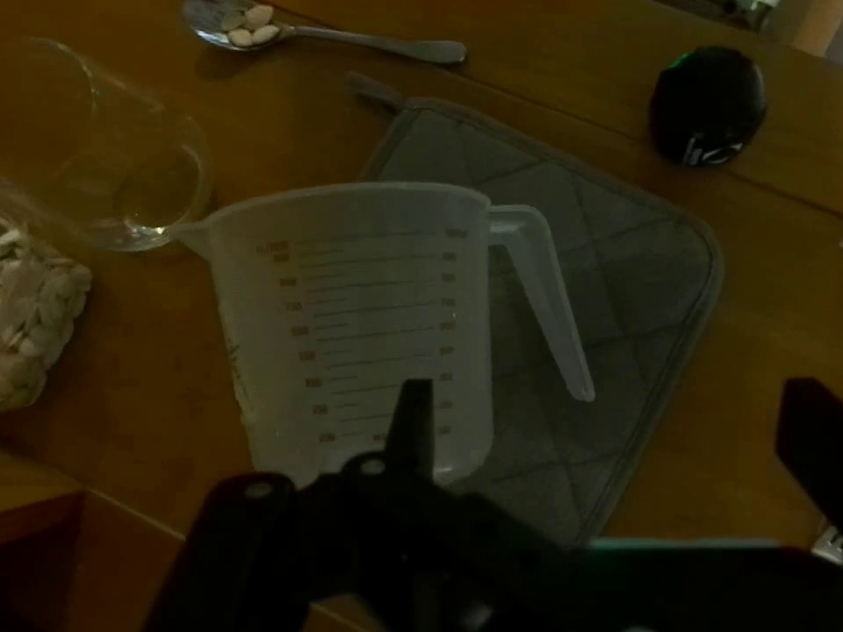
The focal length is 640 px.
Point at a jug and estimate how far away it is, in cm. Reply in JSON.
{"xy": [349, 262], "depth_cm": 23.7}
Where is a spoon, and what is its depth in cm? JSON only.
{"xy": [209, 29], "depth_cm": 38.6}
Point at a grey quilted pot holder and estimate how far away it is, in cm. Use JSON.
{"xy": [638, 248], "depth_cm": 35.0}
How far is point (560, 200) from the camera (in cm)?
35.8
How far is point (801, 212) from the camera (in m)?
0.348
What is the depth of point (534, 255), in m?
0.319
